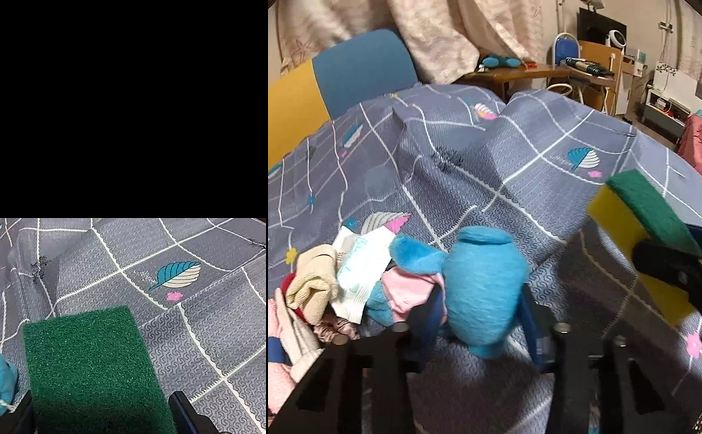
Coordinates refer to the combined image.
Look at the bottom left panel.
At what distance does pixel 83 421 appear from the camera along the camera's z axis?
0.092 metres

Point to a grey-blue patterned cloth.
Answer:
[247, 314]

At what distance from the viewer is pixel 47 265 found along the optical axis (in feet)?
0.953

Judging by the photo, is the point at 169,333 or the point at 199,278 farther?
the point at 199,278

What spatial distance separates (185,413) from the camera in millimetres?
95

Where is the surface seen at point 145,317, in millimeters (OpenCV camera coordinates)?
(14, -9, 232)

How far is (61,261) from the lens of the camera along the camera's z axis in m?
0.265

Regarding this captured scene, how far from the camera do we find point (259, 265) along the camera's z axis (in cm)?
23.8

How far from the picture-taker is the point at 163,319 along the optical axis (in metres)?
0.198

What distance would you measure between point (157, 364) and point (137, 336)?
0.079 meters

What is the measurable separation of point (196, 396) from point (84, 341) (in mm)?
112

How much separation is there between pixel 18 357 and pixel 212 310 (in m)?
0.213

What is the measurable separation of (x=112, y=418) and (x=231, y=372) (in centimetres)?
13.2

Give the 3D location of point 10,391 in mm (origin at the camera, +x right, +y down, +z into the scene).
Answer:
(-106, 57, 160)

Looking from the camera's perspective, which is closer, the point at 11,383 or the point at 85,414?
the point at 85,414

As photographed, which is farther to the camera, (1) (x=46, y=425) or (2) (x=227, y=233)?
(2) (x=227, y=233)

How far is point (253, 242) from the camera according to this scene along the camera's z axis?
0.971 ft

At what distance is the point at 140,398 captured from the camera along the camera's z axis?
0.340ft
